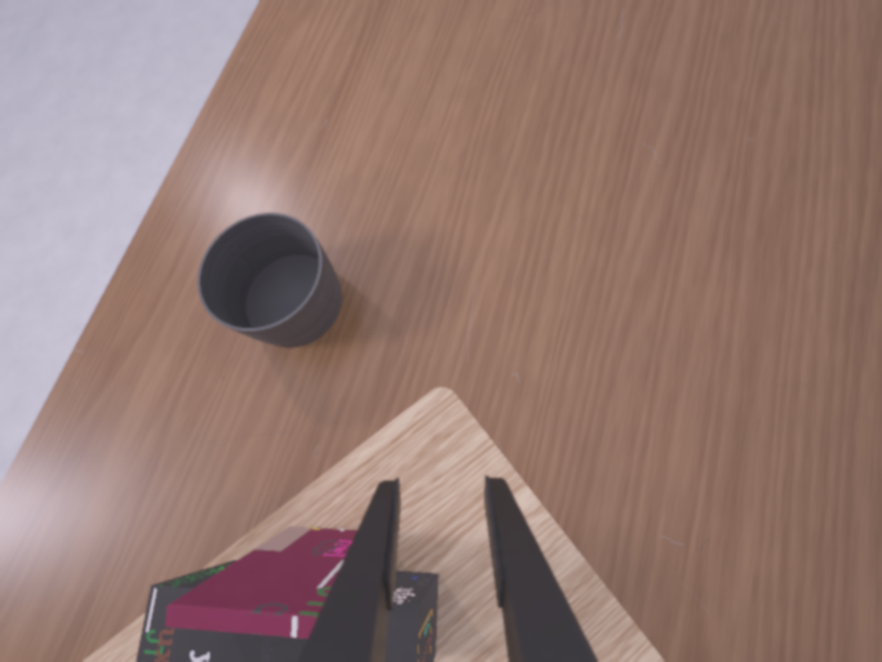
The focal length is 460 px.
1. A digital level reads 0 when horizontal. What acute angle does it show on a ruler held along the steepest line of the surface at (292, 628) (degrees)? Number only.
10
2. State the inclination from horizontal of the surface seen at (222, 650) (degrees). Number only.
0
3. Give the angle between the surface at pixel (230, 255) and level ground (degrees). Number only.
86
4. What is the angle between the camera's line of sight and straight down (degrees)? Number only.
19
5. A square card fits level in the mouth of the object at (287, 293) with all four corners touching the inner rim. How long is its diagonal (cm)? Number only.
6.2
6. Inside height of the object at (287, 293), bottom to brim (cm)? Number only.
3.9
